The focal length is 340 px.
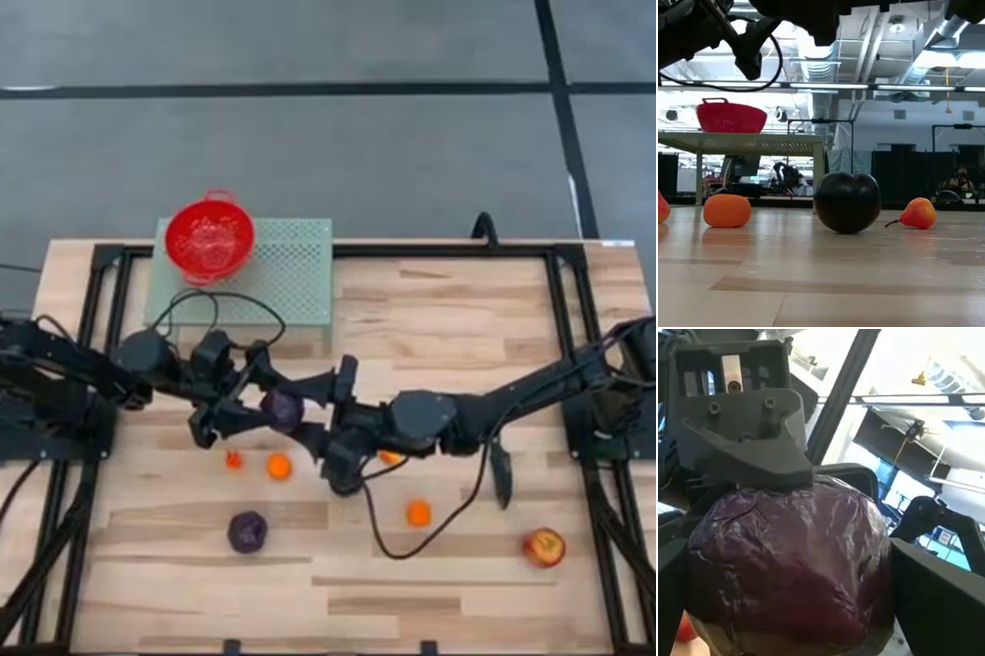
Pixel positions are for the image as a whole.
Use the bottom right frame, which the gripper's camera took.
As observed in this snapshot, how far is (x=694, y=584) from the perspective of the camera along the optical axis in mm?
89

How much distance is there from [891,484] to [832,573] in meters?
5.209

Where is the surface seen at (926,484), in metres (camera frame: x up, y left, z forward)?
(0.114, -1.514, 5.342)

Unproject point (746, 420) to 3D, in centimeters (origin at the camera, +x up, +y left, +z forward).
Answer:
(3.3, 3.4, 15.2)

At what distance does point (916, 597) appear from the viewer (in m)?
0.091

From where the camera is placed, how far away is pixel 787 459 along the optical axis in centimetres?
10.8

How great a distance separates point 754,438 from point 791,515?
72 millimetres

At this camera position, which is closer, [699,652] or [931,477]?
[699,652]

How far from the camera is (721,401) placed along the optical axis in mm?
150

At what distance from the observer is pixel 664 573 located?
0.250 ft

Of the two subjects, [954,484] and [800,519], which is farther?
[954,484]

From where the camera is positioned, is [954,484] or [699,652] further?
[954,484]

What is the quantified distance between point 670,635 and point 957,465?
18.610ft

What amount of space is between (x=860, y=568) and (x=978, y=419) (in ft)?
14.885

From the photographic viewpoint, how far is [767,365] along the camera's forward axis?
17.2 centimetres

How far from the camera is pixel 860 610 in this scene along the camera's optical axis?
0.288ft

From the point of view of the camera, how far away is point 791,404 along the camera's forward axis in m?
0.162
